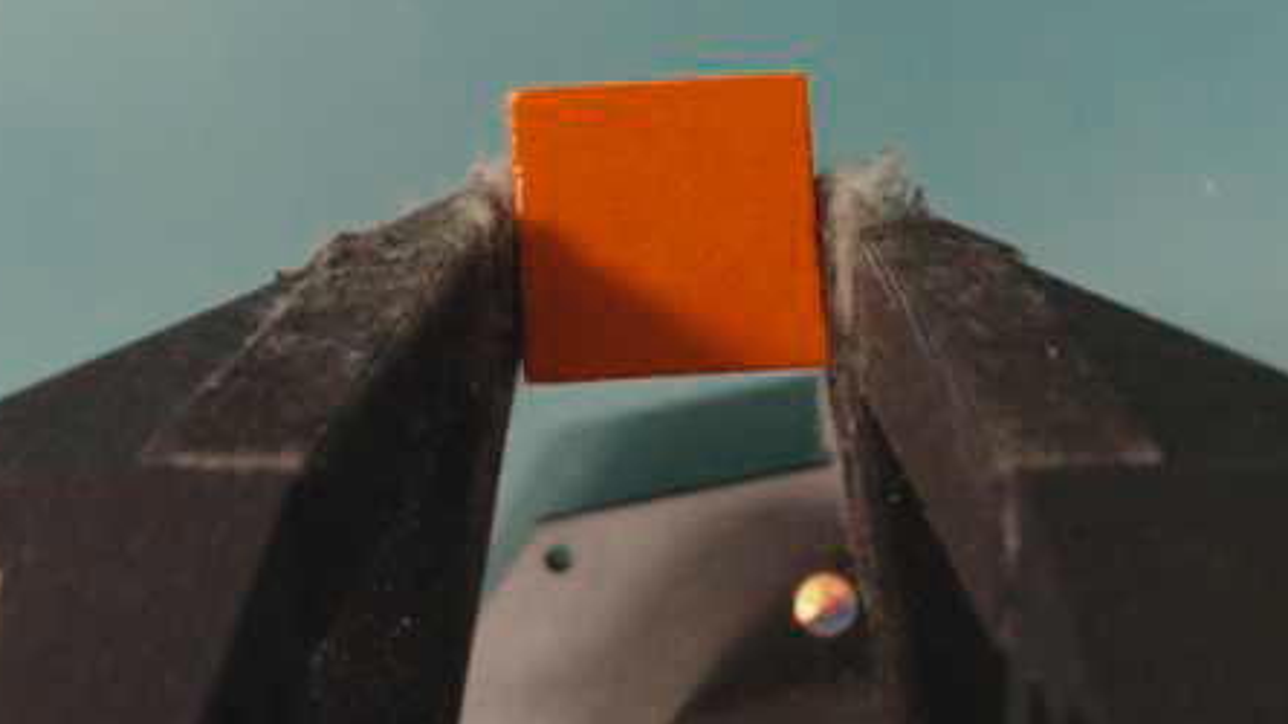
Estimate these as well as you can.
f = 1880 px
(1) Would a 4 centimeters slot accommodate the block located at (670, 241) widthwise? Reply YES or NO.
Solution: YES
